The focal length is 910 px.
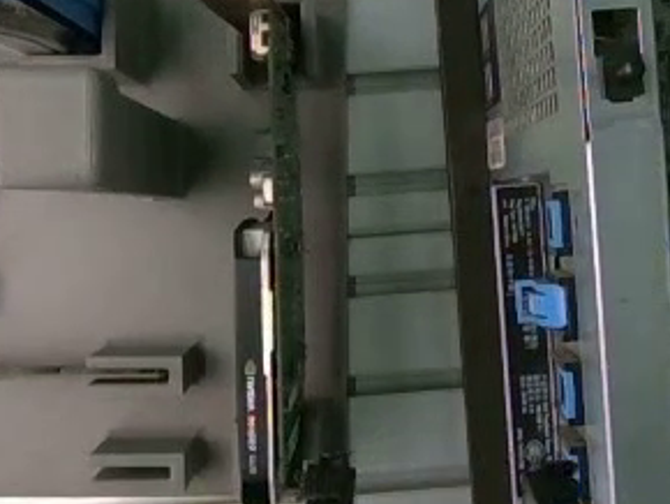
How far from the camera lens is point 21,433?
0.36 metres

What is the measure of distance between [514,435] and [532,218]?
0.08 metres

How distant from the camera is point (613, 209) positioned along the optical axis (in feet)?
0.62

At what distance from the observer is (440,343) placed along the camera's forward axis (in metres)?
0.36

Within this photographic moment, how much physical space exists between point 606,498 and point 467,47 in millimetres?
192

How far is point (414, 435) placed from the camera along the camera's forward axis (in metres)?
0.37

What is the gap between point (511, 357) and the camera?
0.35 m

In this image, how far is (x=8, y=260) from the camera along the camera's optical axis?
0.36 m

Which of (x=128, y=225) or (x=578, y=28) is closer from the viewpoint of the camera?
(x=578, y=28)

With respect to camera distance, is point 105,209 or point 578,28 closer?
point 578,28

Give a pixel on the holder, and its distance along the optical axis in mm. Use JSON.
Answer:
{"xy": [47, 128], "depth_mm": 218}

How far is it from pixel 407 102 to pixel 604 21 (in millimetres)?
172

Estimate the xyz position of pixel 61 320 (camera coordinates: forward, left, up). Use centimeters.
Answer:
(36.3, 10.7, -2.7)

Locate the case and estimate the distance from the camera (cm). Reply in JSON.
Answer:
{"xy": [578, 128], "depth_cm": 19.5}

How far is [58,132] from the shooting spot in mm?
218

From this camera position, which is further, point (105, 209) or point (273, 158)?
point (105, 209)

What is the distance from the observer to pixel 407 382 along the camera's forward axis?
1.197 ft

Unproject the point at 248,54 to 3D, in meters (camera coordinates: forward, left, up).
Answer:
(0.317, 0.030, 0.069)

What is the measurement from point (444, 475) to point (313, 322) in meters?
0.08
